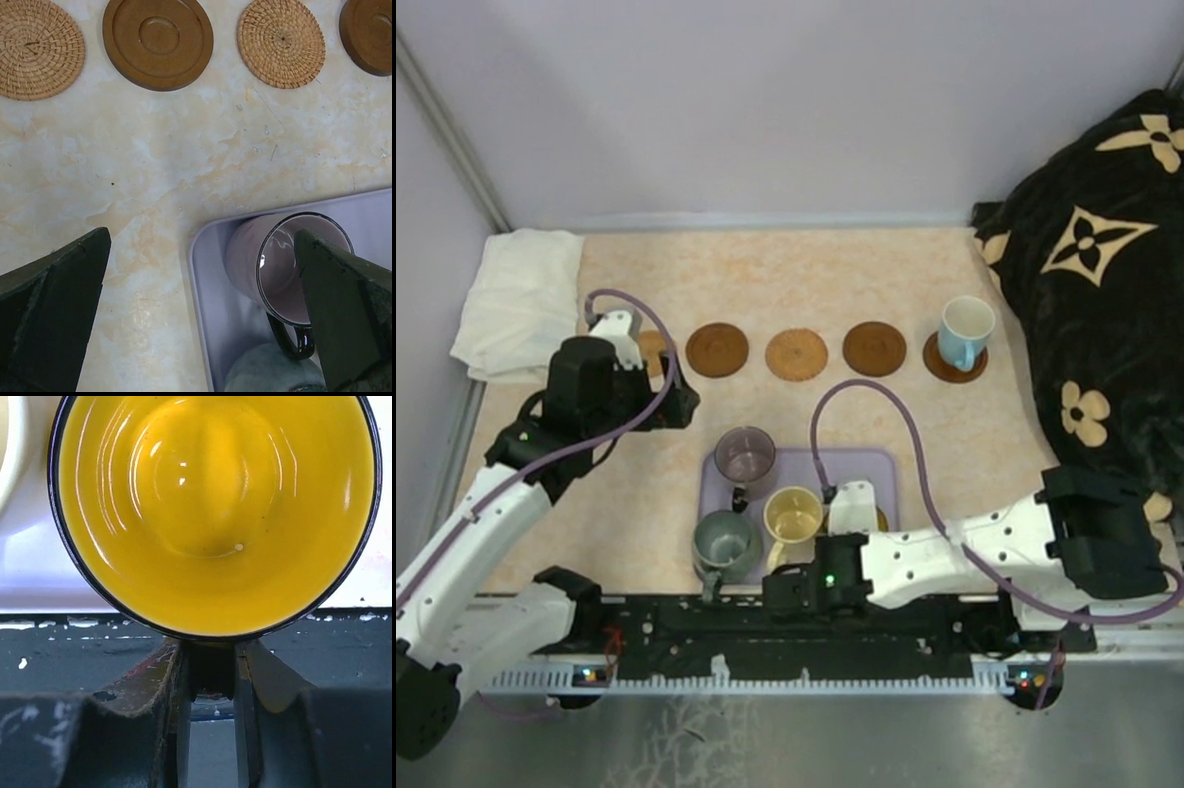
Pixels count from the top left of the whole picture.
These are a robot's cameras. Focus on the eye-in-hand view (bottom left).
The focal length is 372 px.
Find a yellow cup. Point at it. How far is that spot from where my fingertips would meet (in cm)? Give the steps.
Where the fingertips would meet: pixel (216, 632), depth ~ 14.9 cm
Yellow cup: pixel (216, 485), depth ~ 15.2 cm
Ahead = object depth - fingertip depth = 15.2 - 14.9 = 0.3 cm
Right of the fingertips ~ 0.0 cm
Down from the fingertips ~ -6.0 cm
Total distance = sqrt(ahead**2 + right**2 + down**2) = sqrt(0.3**2 + 0.0**2 + (-6.0)**2) = 6.0 cm
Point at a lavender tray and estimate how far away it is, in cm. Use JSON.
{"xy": [9, 575], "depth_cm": 17.9}
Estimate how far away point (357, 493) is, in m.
0.109
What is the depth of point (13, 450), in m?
0.080
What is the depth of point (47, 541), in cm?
17.7
